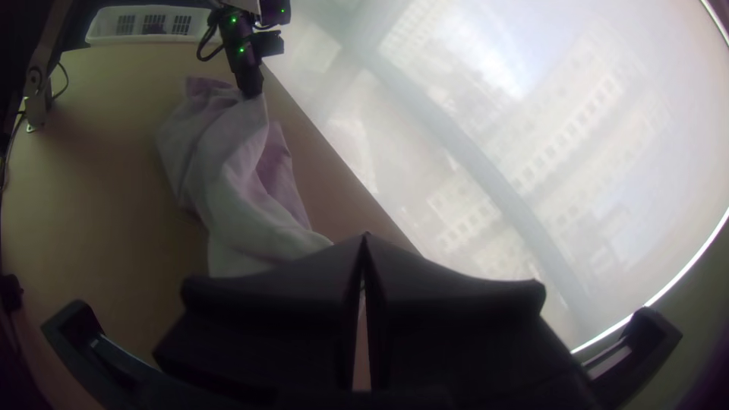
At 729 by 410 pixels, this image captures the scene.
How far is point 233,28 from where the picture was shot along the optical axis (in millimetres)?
337

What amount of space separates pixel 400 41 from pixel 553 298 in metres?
0.882

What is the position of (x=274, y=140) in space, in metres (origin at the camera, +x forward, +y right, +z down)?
(0.524, -0.191, -0.070)

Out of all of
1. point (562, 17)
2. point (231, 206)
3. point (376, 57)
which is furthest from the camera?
point (376, 57)

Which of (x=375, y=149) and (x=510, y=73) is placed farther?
(x=375, y=149)

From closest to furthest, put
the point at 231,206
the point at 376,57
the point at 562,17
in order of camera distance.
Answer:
the point at 231,206 → the point at 562,17 → the point at 376,57

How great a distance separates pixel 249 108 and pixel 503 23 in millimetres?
624

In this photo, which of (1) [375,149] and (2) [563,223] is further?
(1) [375,149]

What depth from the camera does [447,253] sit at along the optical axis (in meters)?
0.727

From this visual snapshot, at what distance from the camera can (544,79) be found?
496 millimetres

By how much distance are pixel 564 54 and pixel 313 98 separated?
0.821 metres

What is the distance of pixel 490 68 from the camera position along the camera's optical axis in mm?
571

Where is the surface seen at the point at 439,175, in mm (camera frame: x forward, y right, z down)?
(706, 205, 2)

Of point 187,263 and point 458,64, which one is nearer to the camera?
point 187,263

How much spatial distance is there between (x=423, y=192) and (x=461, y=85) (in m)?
0.320

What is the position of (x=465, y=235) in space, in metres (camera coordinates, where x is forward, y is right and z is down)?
(0.688, 0.285, 0.175)

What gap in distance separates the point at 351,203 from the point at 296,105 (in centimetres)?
32.5

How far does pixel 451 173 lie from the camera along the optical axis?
68.6 cm

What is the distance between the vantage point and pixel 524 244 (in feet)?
1.943

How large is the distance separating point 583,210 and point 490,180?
0.911 feet

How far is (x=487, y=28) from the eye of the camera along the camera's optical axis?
0.546m

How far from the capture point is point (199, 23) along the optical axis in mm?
831

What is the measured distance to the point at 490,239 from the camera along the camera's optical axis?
0.648 meters
